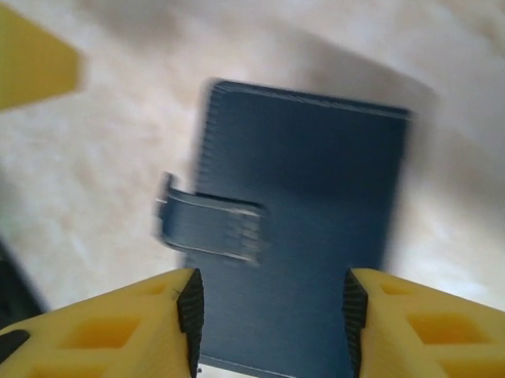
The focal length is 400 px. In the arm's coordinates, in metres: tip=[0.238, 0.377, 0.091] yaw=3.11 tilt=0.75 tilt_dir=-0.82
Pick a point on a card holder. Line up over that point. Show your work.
Card holder: at (297, 195)
Where the gripper would land: (351, 250)
Error right in the picture ≈ -0.017 m
Error up in the picture ≈ 0.018 m
Picture right, in the arm's axes = (cos(yaw), sin(yaw)) = (cos(3.11), sin(3.11)) = (-1.000, 0.032)
Picture up, in the arm's axes = (-sin(yaw), cos(yaw)) = (-0.032, -1.000)
Move = error right · picture right + error up · picture up = -0.017 · (-1.000, 0.032) + 0.018 · (-0.032, -1.000) = (0.016, -0.019) m
Target = tip + move = (0.238, 0.377) + (0.016, -0.019) = (0.254, 0.358) m
Distance to move = √(0.016² + (-0.019)²) = 0.025 m
Lined up already (within 0.02 m)? 0.025 ≥ 0.02, so no
